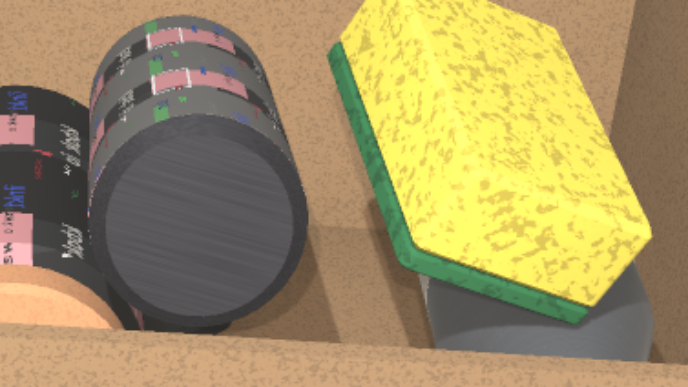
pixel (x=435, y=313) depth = 66.0 cm
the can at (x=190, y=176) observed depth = 56.1 cm
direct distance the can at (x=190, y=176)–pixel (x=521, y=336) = 11.3 cm
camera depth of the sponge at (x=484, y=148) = 58.7 cm
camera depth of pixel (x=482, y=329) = 63.6 cm
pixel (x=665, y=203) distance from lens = 75.2 cm
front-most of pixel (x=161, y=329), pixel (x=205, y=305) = pixel (x=205, y=305)
